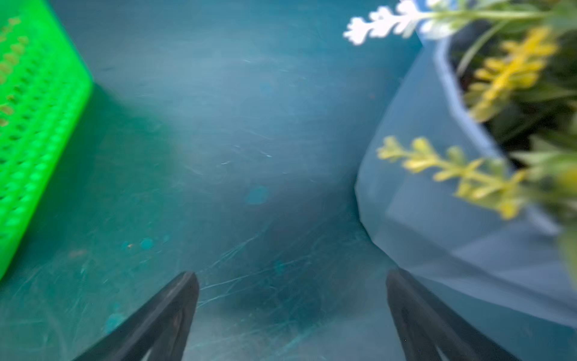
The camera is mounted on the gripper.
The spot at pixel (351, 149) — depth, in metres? 0.207 metres from the camera.
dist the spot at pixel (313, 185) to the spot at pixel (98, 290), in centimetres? I'd say 17.7 centimetres.
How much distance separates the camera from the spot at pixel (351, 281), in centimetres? Its depth is about 15.8 centimetres.
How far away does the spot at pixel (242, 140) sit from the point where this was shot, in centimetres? The spot at pixel (242, 140) sits about 20.0 centimetres away.
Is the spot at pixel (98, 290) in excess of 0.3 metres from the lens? no
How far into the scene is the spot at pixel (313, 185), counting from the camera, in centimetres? 18.9 centimetres.
